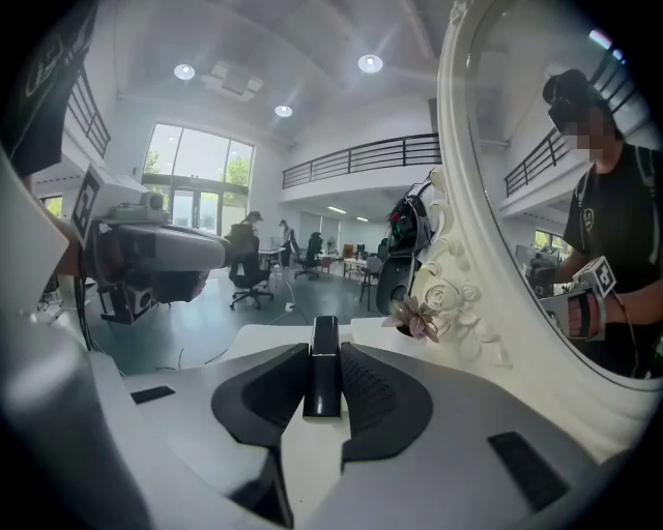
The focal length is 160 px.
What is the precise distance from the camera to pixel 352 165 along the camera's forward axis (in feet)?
11.854

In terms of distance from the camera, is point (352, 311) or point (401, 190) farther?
point (401, 190)

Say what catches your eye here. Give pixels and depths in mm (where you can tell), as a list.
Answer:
- oval mirror (487, 312)
- small flower ornament (416, 316): 215 mm
- slim black makeup tube (323, 374): 95 mm

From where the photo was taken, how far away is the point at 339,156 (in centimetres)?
378.7

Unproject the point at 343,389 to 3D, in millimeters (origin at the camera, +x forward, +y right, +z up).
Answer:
(91, 9, -86)

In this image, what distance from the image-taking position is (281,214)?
5326 millimetres

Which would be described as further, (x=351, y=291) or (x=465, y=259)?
(x=351, y=291)

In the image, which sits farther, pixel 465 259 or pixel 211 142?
pixel 211 142

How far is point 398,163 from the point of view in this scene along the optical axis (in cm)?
302.2

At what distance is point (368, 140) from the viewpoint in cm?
327.2

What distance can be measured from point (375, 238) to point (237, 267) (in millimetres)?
4284

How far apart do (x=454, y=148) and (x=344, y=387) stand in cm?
35.4

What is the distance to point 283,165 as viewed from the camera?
4.942 metres

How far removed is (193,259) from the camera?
0.340ft

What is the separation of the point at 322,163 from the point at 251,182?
7.702 feet

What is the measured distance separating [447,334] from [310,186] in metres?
4.972

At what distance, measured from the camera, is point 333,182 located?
13.093 feet

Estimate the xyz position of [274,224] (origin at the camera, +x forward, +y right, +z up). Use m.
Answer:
(5.220, -1.990, 1.433)
